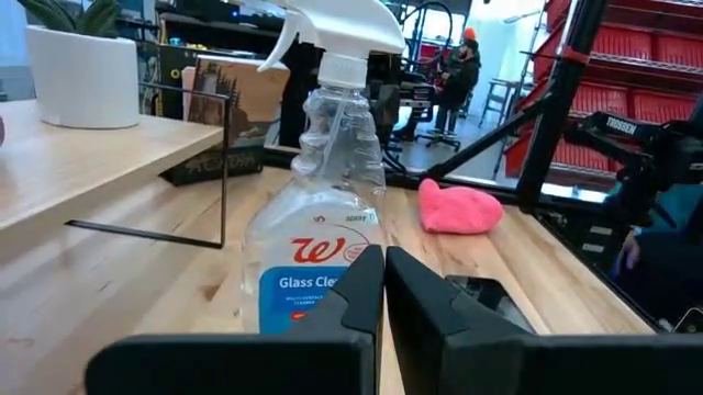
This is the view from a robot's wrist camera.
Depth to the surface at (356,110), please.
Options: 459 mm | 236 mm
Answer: 236 mm
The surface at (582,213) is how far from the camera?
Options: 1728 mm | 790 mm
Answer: 790 mm
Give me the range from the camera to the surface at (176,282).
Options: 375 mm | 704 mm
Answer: 375 mm
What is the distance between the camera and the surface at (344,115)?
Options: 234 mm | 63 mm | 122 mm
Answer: 234 mm
